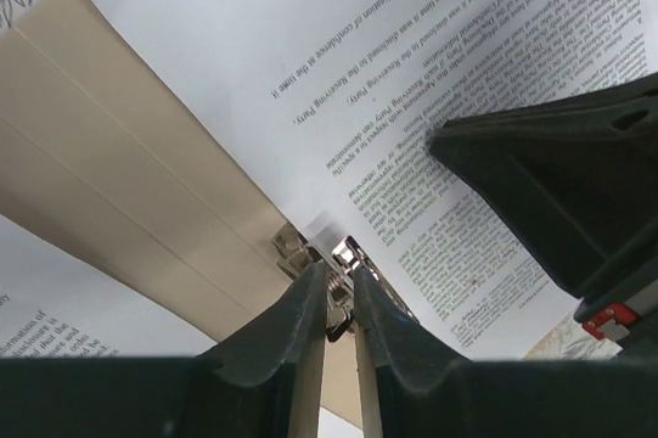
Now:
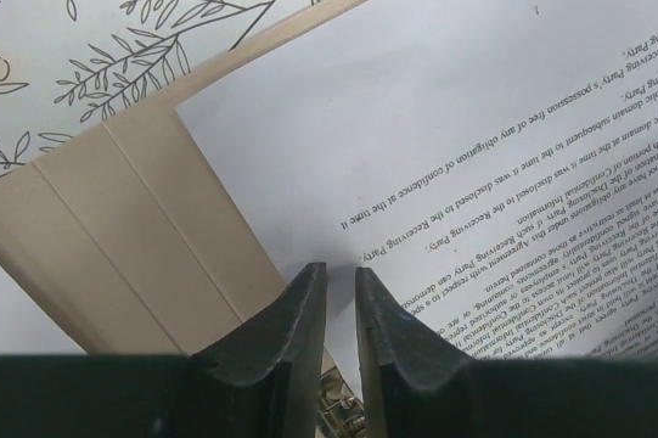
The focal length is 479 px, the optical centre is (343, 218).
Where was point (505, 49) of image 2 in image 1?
out of view
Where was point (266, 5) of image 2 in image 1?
out of view
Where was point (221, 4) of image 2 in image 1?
out of view
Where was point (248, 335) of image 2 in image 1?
on the gripper
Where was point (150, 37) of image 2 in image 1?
out of view
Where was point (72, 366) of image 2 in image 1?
on the gripper
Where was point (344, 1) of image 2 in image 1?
out of view
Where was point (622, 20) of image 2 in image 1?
out of view
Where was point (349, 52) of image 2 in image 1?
out of view
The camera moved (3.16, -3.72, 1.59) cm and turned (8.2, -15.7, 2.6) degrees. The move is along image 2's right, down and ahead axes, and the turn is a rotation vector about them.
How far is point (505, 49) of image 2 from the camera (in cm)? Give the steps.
Match in image 1: out of view, so can't triangulate
Depth by eye ≈ 14.1 cm
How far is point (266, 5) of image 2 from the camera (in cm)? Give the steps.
Match in image 1: out of view, so can't triangulate
Depth by eye ≈ 12.5 cm
